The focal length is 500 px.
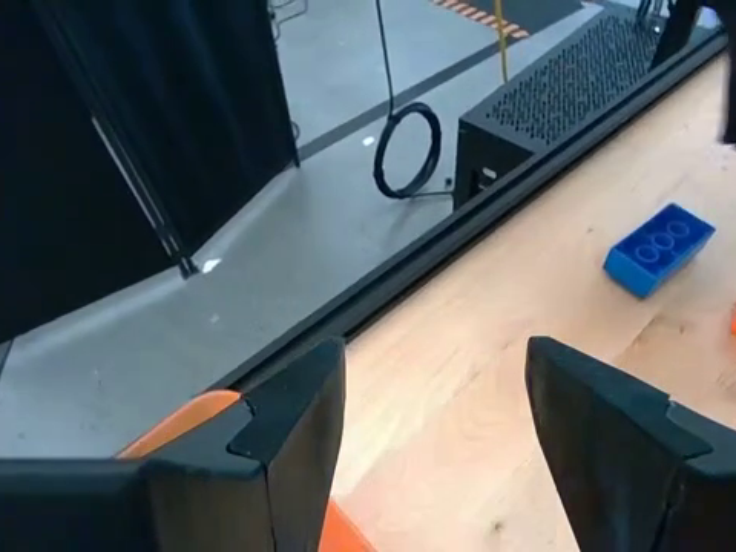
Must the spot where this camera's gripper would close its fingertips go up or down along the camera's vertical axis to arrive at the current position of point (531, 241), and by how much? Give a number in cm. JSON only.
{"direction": "up", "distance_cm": 4.3}

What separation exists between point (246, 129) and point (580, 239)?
125.2 centimetres

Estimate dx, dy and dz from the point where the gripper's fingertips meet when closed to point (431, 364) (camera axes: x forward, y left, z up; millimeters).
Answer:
(169, -21, -29)

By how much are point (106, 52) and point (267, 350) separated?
0.99 m

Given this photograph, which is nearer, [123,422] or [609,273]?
[609,273]

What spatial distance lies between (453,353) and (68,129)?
3.475 feet

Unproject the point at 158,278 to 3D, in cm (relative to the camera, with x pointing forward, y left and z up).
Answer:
(141.5, 58.5, -0.7)

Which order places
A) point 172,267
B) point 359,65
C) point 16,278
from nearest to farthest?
point 16,278 < point 172,267 < point 359,65

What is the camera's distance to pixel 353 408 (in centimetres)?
26.5

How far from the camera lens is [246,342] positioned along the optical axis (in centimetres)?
125.8

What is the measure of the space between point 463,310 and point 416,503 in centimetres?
11.5

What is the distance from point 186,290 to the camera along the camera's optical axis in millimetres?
1379

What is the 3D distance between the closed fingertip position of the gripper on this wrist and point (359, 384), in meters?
0.17

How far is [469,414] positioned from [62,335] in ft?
4.48

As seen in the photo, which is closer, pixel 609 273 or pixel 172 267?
pixel 609 273

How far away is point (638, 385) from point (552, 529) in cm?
17.8

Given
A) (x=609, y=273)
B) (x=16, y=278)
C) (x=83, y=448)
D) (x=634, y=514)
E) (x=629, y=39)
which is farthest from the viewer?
(x=16, y=278)

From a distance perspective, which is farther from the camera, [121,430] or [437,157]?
[437,157]

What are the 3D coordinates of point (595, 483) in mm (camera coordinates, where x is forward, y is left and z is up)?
(75, -35, -32)

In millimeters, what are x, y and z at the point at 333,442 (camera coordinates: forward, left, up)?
(94, 6, -32)

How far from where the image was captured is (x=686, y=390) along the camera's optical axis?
0.841 feet

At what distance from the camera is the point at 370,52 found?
2.14 metres

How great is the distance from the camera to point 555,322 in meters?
0.29

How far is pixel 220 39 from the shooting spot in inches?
48.23

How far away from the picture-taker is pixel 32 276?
122.0 cm

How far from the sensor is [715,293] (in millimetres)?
293

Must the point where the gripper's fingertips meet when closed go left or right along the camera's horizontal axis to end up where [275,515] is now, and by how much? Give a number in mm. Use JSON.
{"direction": "left", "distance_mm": 27}
